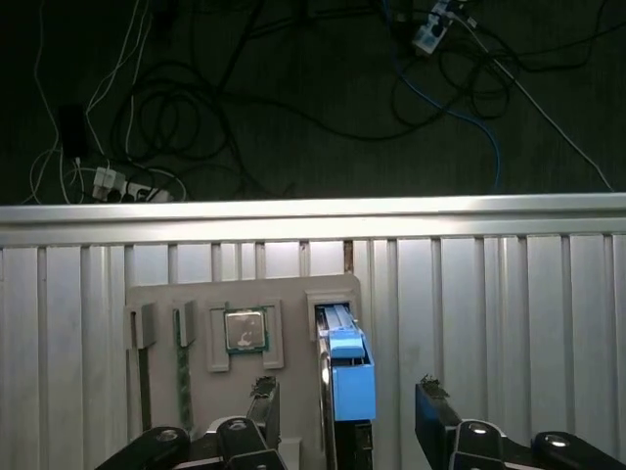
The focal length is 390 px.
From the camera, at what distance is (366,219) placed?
34.8cm

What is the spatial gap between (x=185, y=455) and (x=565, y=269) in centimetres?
36.4

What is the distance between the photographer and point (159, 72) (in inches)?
46.59

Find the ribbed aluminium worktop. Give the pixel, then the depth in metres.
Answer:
[509, 322], 0.347 metres

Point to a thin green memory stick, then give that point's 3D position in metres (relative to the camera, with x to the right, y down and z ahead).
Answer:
[181, 362], at (-0.109, 0.102, 0.319)

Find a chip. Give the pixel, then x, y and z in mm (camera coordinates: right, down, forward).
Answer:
(245, 331), at (-57, 77, 325)

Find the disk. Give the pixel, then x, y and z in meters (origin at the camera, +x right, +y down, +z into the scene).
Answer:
(342,339), at (0.015, 0.049, 0.190)

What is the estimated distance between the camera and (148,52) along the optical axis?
1186mm

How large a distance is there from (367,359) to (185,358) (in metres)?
0.196

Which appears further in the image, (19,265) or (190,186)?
(190,186)

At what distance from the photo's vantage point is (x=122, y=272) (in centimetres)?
34.6

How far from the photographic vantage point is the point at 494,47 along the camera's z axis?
1.174 m

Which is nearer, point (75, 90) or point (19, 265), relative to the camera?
point (19, 265)

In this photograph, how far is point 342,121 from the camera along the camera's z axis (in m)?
1.169

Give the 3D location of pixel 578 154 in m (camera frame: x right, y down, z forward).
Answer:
(0.814, -0.262, 1.173)

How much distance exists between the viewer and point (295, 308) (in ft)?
1.105

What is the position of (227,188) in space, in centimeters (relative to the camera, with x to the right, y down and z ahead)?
(-25.8, -15.5, 116.9)

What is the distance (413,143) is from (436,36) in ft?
1.064

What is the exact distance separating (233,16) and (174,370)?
1163mm

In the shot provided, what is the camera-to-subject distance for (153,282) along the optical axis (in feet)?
1.133

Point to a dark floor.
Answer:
(292, 99)
